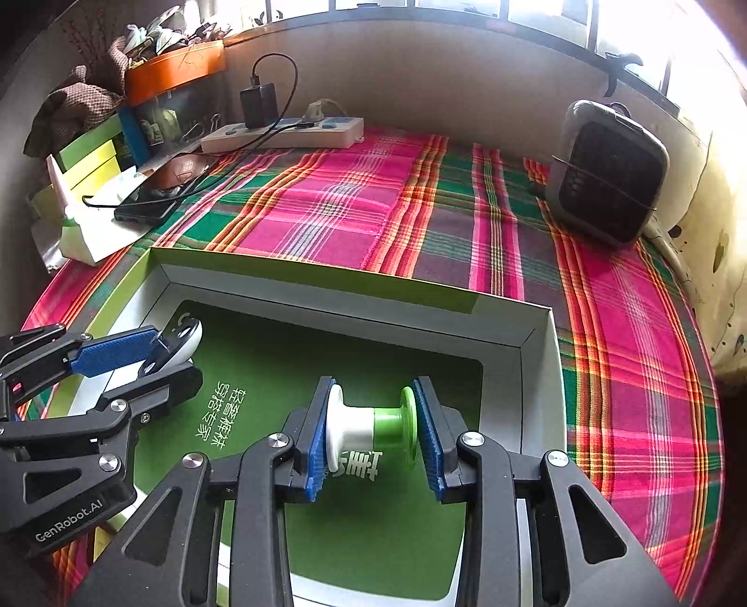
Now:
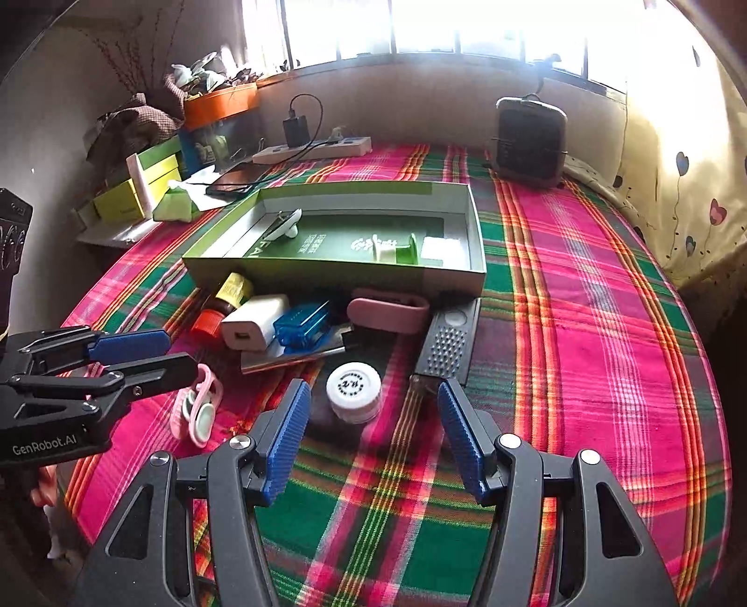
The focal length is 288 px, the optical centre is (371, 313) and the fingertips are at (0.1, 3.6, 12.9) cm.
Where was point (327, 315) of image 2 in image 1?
out of view
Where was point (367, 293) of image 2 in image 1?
out of view
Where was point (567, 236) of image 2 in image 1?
[649, 385]
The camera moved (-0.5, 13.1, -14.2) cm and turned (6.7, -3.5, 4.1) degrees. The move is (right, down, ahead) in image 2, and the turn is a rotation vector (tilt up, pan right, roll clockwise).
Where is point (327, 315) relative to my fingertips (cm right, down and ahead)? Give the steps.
In image 1: out of view, so can't triangulate
Estimated depth ≈ 16.9 cm
Right of the camera = (x − centre x) × depth ÷ focal length = (327 − 371) × 16.9 ÷ 288 = -2.6 cm
Down from the camera = (y − centre y) × depth ÷ focal length = (315 − 313) × 16.9 ÷ 288 = 0.1 cm
Offset = (right, down, depth) − fingertips = (-2.6, 0.1, 16.9) − (0.1, 3.6, 12.9) = (-2.7, -3.5, 4.0) cm
Between the fingers? no
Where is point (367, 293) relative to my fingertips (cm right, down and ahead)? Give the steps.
In image 1: out of view, so can't triangulate
Estimated depth ≈ 17.9 cm
Right of the camera = (x − centre x) × depth ÷ focal length = (367 − 371) × 17.9 ÷ 288 = -0.2 cm
Down from the camera = (y − centre y) × depth ÷ focal length = (293 − 313) × 17.9 ÷ 288 = -1.2 cm
Offset = (right, down, depth) − fingertips = (-0.2, -1.2, 17.9) − (0.1, 3.6, 12.9) = (-0.3, -4.8, 5.0) cm
Between the fingers? no
